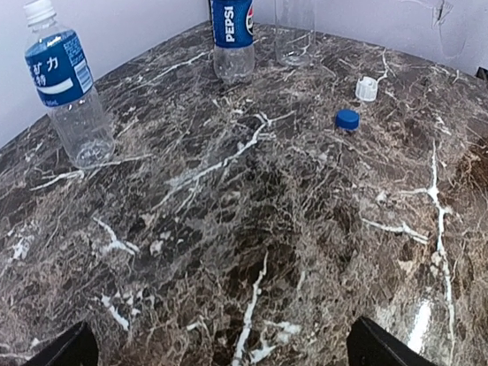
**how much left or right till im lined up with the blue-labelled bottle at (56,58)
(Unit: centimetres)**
Left: 16.2 centimetres.

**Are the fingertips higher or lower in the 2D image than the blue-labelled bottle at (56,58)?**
Lower.

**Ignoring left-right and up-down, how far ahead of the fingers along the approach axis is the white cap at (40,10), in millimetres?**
About 214 millimetres.

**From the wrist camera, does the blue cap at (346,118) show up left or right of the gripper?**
Right.

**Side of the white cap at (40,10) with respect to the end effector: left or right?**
Left.

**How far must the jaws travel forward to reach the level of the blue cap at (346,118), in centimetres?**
About 29.2 centimetres.

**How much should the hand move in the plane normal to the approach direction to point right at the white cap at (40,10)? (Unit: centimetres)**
Left: 17.6 centimetres, up: 14.5 centimetres.

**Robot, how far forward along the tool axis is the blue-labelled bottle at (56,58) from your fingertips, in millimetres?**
About 218 millimetres.

